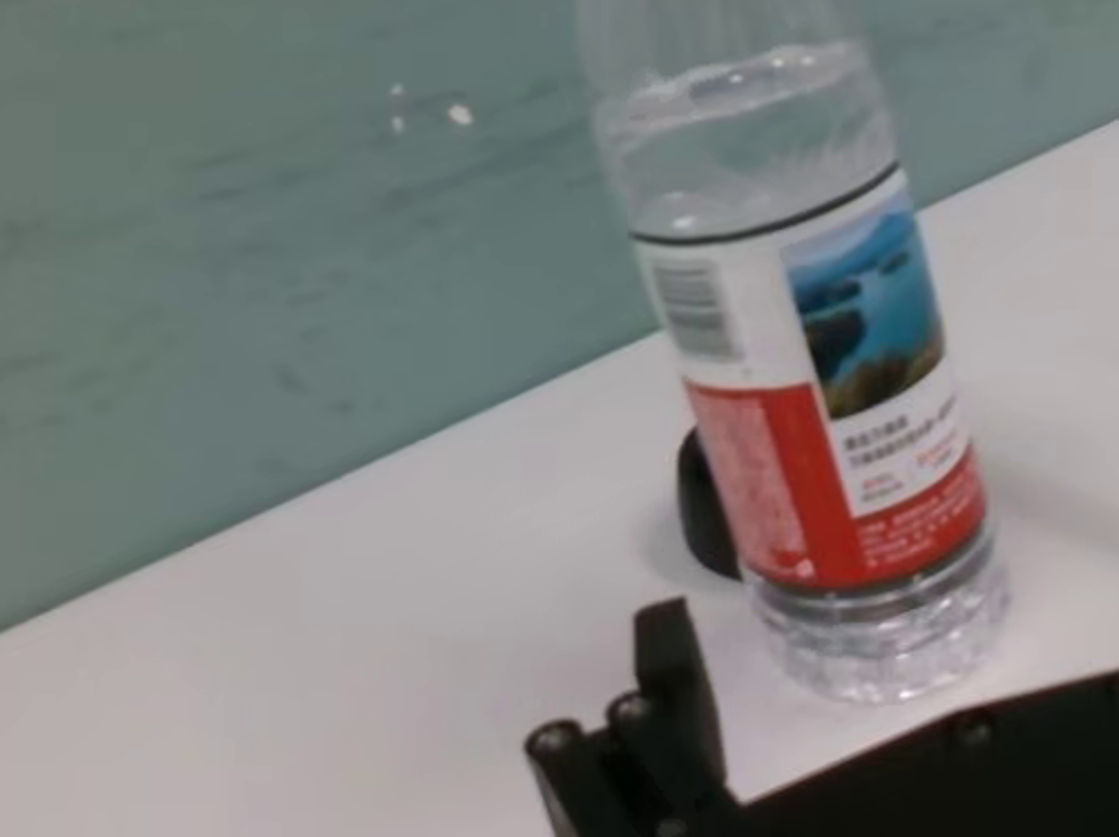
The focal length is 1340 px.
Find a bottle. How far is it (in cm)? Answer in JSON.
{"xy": [740, 106], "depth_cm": 27.7}
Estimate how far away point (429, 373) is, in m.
0.579
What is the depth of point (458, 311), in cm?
58.0
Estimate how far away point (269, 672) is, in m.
0.432
